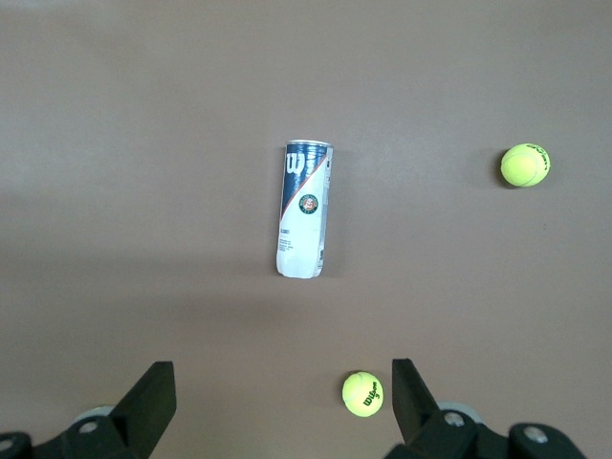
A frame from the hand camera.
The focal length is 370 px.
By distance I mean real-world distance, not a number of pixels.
Compute the norm of the vector from the spot at pixel (347,398) to the spot at pixel (201,194). Reply in plain English.
=> Measured point to point, the spot at pixel (347,398) and the spot at pixel (201,194) are 0.418 m apart.
Can you tell if the spot at pixel (6,156) is more than 1 m away from the camera?
=> No.
What's the depth to the spot at pixel (129,54)? Reply in plain English.
=> Looking through the camera, the spot at pixel (129,54) is about 0.617 m away.
Say the depth of the spot at pixel (393,227). Reply in plain English.
=> The distance between the camera and the spot at pixel (393,227) comes out to 0.625 m.
Depth estimate for the spot at pixel (347,398), please. Reply in plain English.
=> The range from the camera to the spot at pixel (347,398) is 0.602 m.
From where this photo was taken, how far away is the spot at pixel (66,260)? Reply in plain English.
=> Judging by eye, the spot at pixel (66,260) is 0.654 m from the camera.
